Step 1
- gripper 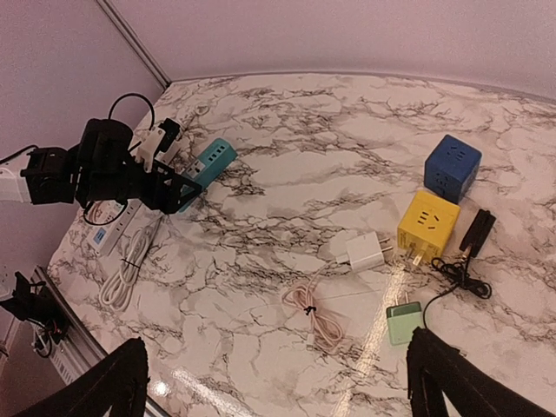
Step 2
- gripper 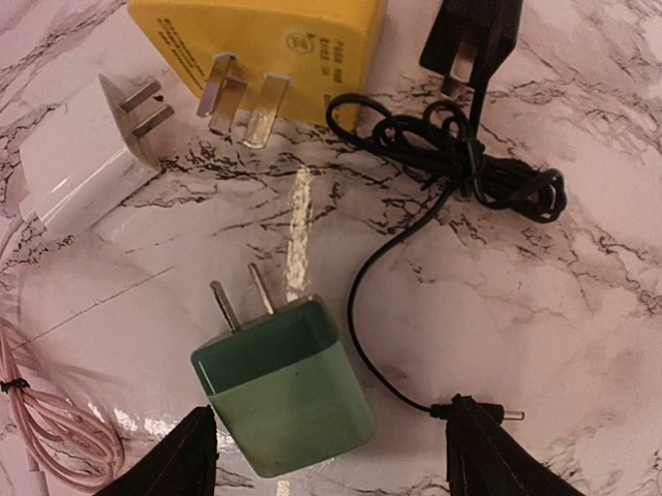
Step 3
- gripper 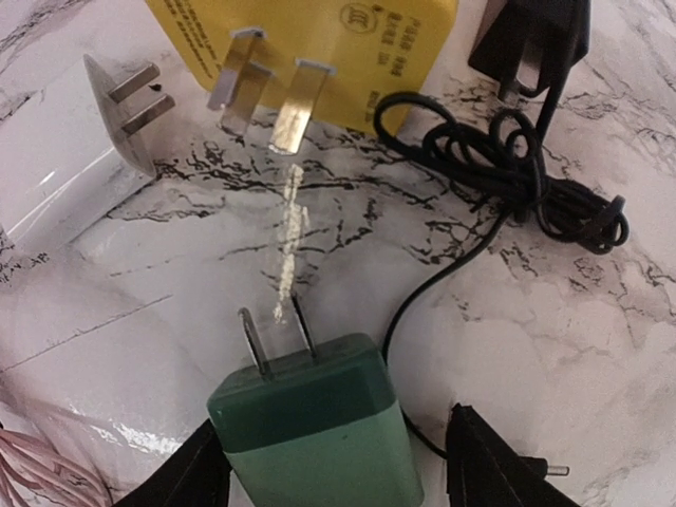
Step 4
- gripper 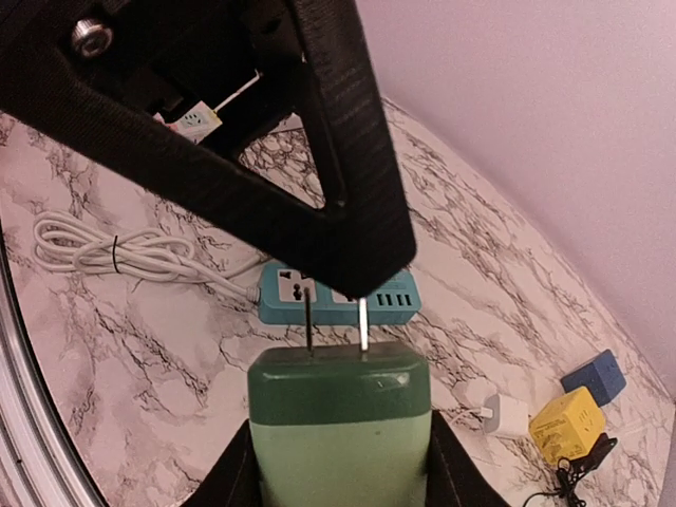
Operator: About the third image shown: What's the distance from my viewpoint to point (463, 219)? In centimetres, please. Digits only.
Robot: 9.9
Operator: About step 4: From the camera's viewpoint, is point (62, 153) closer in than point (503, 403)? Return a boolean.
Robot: false
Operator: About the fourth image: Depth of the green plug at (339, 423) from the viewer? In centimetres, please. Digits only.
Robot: 7.0
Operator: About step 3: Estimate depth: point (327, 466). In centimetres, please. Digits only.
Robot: 6.9
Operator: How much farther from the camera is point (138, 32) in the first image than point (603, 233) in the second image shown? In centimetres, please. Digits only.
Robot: 65.2
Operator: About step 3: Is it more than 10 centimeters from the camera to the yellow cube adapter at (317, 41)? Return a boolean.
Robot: false
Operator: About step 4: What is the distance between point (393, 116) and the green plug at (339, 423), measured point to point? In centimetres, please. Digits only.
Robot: 67.2
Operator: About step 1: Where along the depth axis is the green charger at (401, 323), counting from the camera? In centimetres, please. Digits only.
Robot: 29.3
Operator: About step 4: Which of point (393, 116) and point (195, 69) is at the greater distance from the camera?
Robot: point (393, 116)
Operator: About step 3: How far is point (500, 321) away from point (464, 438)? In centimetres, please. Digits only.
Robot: 3.7
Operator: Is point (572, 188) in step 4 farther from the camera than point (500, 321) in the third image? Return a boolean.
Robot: true
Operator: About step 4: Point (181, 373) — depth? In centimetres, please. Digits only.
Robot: 27.4
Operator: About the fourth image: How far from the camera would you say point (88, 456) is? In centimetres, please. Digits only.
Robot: 20.5
